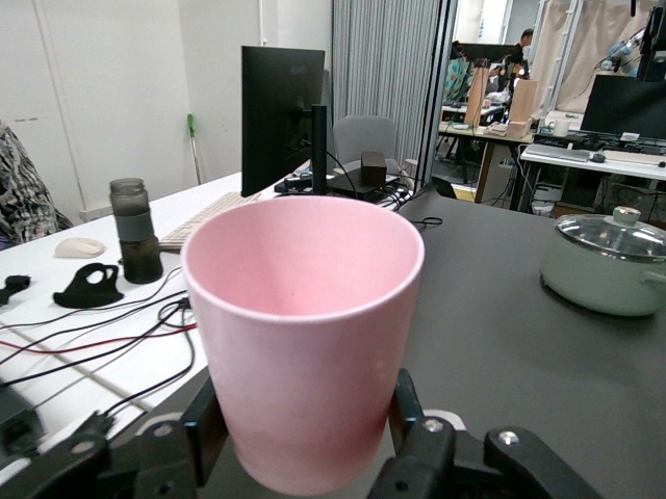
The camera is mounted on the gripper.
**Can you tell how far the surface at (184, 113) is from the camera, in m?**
About 2.55 meters

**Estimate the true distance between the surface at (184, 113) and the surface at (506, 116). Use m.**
About 2.11 meters

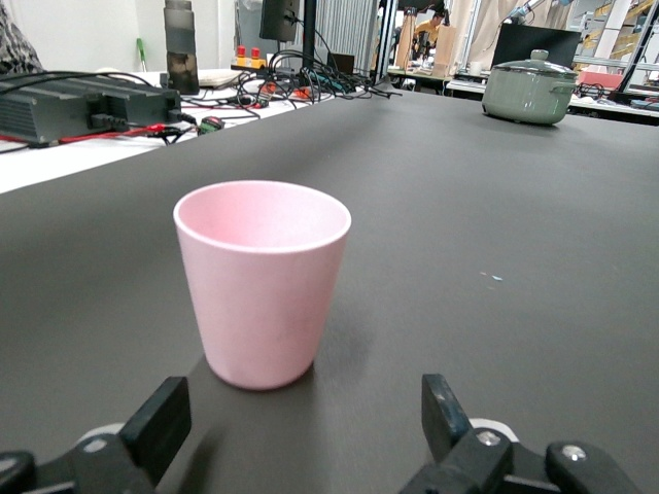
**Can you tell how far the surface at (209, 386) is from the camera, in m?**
About 0.19 meters

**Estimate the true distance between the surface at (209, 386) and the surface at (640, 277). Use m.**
About 0.36 meters

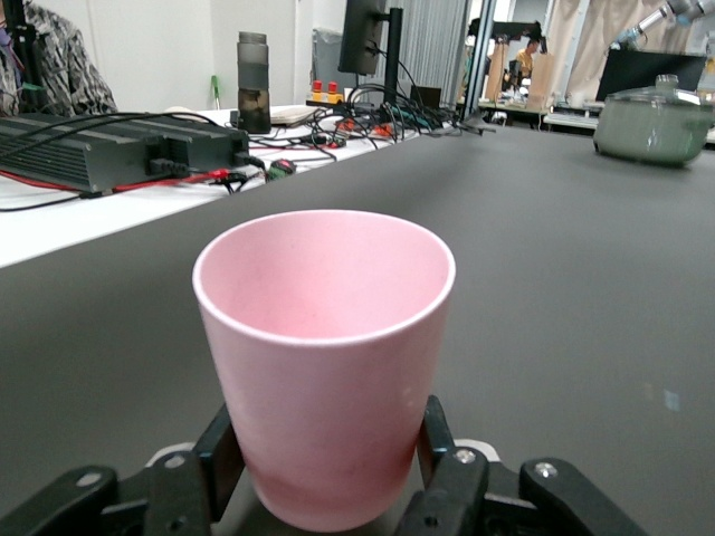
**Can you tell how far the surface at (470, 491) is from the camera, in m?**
About 0.10 meters

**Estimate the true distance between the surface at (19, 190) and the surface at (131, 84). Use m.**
About 2.09 meters

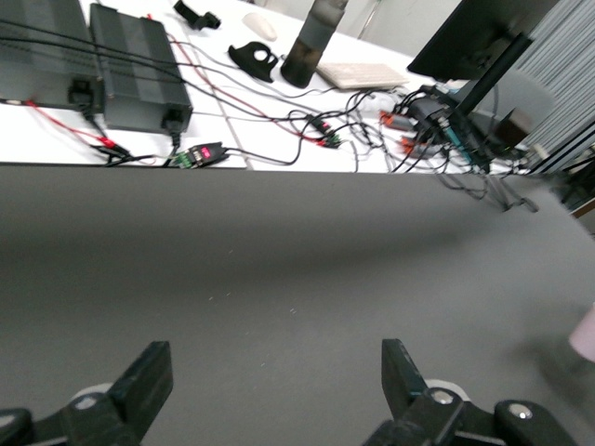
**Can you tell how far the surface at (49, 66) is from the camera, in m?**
About 0.46 meters

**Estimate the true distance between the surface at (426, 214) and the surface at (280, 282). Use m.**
About 0.42 meters

